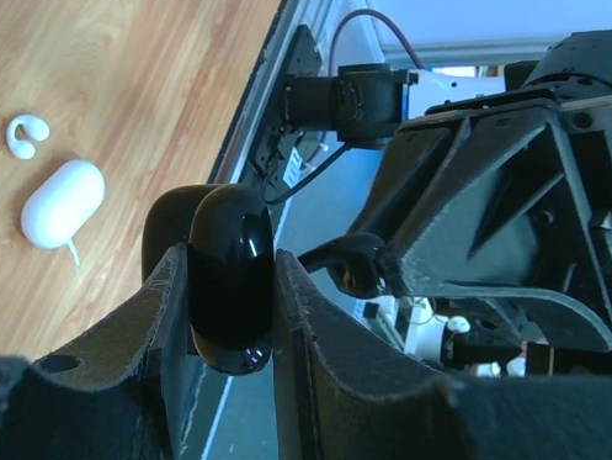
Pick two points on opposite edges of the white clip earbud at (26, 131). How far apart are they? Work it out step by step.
True size: about 2.7 cm
Endpoints: (12, 152), (37, 117)
Apparent size = sqrt((37 - 12)^2 + (152 - 117)^2) = 43 px
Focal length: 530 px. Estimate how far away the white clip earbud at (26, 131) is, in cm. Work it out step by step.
Distance from the camera = focal length * true size / apparent size = 530 * 2.7 / 43 = 33.3 cm
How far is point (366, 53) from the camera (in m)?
0.858
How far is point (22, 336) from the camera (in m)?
0.350
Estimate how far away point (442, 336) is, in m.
1.131
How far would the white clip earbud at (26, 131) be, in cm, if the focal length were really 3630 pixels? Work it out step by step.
Distance from the camera = focal length * true size / apparent size = 3630 * 2.7 / 43 = 227.9 cm
